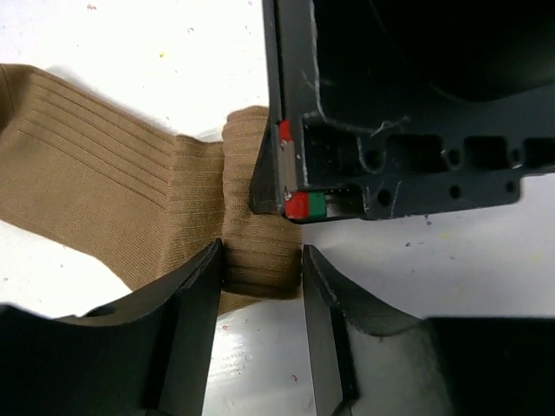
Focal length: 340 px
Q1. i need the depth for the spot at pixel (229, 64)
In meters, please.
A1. The camera is 0.187 meters from the spot at pixel (229, 64).

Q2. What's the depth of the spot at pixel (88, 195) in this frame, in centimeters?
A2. 18.3 centimeters or so.

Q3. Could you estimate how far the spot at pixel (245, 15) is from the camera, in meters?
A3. 0.188 meters.

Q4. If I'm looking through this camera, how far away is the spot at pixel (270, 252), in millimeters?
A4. Depth: 145 millimeters.

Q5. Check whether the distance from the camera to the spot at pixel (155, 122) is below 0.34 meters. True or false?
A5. true

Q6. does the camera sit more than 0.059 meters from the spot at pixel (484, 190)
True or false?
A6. true

